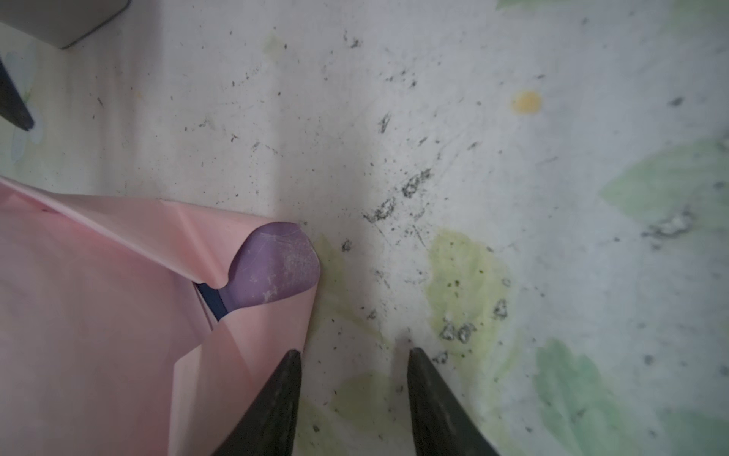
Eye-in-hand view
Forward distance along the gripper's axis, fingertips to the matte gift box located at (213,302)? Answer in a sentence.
The approach depth from the fingertips to the matte gift box located at (213,302) is about 41 mm.
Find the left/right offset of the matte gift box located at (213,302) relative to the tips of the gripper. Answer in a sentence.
To be in line with the matte gift box located at (213,302), the fingertips should slide 73 mm left.
